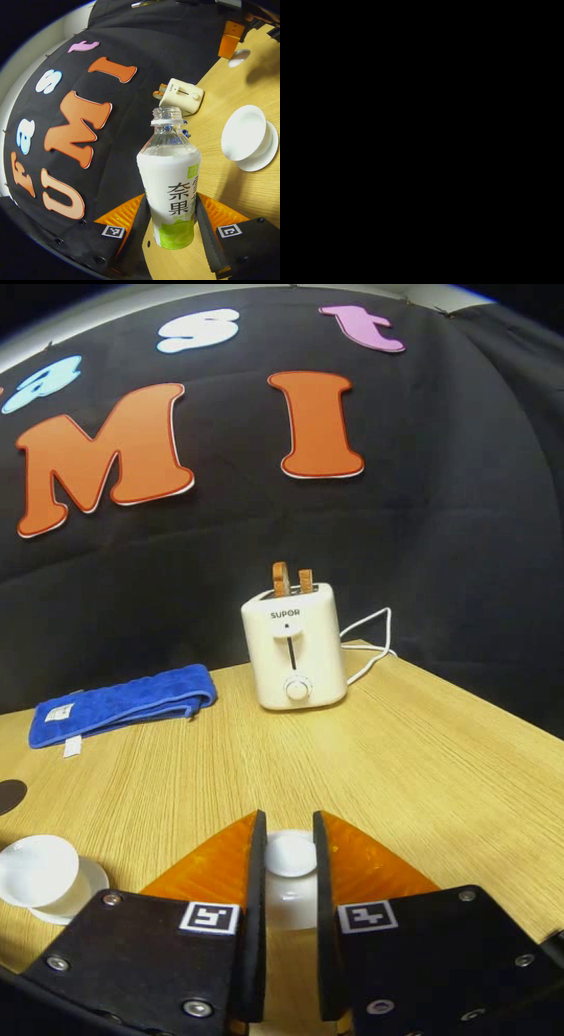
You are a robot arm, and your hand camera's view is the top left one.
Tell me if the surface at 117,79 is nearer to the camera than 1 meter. yes
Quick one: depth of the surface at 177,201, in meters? 0.091
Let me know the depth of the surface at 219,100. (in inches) 12.6
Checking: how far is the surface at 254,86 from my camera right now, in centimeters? 16.1
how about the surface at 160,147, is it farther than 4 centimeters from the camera yes
